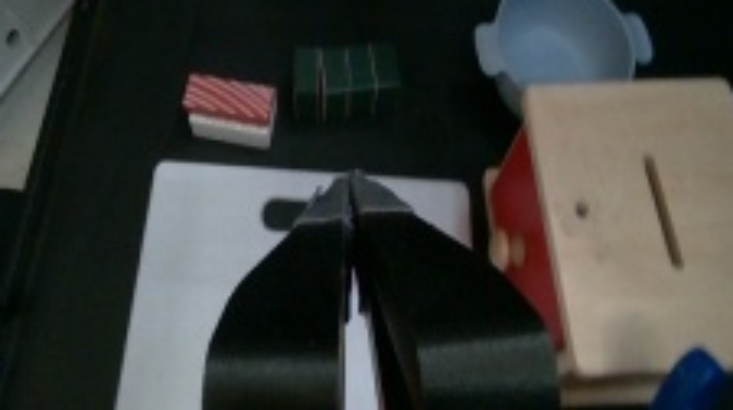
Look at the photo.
> If a robot mixed up left and right and fetched what it thought was the right one of the red-and-white toy at 226,105 and the green block at 346,76 in this image, which would it bring, the green block at 346,76 or the red-and-white toy at 226,105?
The red-and-white toy.
> After swapping the green block at 346,76 with the red-and-white toy at 226,105, is the green block at 346,76 on the right or left side of the red-and-white toy at 226,105, as seen by the camera?
Left.
